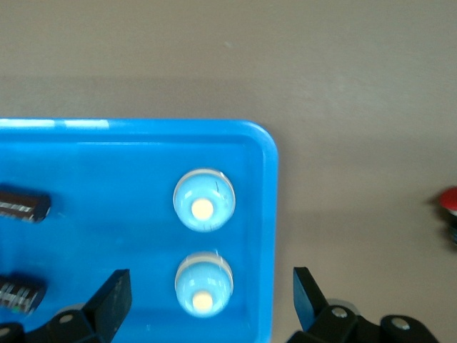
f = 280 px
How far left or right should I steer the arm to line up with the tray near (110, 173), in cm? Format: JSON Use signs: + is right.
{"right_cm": -11.4}
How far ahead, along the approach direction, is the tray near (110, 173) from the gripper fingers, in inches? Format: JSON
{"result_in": 5.3}
